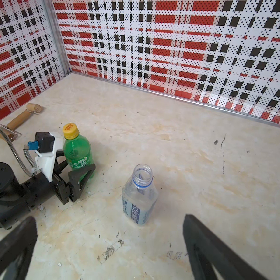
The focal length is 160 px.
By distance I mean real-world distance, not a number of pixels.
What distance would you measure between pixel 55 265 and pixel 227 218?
1.193 feet

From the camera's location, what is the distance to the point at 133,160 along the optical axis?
45.4 cm

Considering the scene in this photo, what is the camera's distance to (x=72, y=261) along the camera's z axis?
28.9 cm

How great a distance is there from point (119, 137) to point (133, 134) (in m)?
0.046

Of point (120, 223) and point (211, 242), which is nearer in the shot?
point (211, 242)

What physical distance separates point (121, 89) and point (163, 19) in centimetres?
27.8

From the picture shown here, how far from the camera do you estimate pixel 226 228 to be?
362mm

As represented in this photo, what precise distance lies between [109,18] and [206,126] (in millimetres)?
529

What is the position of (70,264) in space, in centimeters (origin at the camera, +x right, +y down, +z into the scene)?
(-13.4, 22.5, 28.7)

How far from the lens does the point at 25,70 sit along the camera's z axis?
639mm

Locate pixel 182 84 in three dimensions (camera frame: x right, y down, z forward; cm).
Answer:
(16.3, -20.8, 67.6)

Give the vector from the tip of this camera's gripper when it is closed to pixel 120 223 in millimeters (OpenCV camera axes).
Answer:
(-26, 121, 250)

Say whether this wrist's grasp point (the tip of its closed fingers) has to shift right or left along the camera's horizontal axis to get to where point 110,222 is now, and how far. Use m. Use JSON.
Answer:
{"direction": "left", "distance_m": 0.050}

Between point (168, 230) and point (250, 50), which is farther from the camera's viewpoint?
point (250, 50)

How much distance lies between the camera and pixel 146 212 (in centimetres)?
27.5

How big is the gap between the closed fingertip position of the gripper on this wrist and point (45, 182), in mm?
255

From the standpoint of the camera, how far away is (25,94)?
26.62 inches

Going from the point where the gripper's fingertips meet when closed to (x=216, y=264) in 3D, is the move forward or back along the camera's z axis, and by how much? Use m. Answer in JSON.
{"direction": "back", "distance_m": 0.019}

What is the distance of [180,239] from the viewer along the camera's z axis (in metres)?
0.338

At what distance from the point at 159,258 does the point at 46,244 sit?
0.229 metres

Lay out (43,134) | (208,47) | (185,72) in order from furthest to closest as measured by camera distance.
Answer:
(185,72), (208,47), (43,134)

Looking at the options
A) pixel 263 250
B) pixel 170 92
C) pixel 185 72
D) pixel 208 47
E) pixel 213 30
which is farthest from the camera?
pixel 170 92

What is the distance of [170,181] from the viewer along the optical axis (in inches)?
16.62

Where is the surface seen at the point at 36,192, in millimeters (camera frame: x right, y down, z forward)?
(-200, 94, 271)

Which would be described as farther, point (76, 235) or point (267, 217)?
point (267, 217)

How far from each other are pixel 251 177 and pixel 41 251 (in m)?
0.507

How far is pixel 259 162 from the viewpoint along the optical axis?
480 mm
